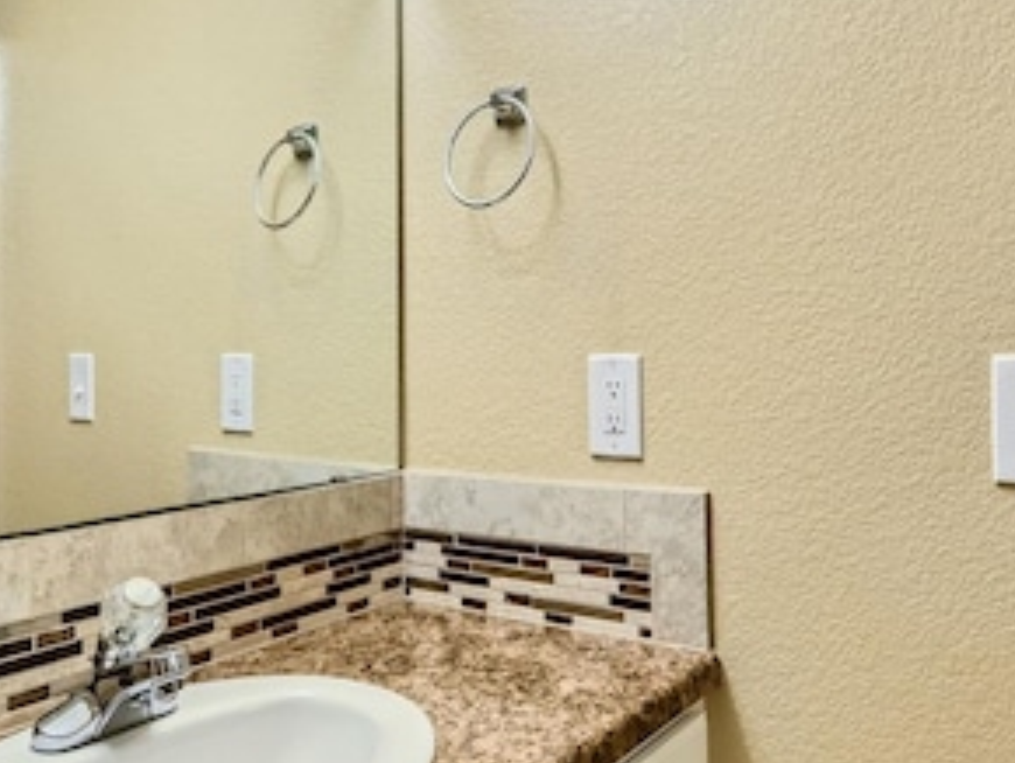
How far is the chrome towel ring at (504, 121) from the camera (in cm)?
132.5
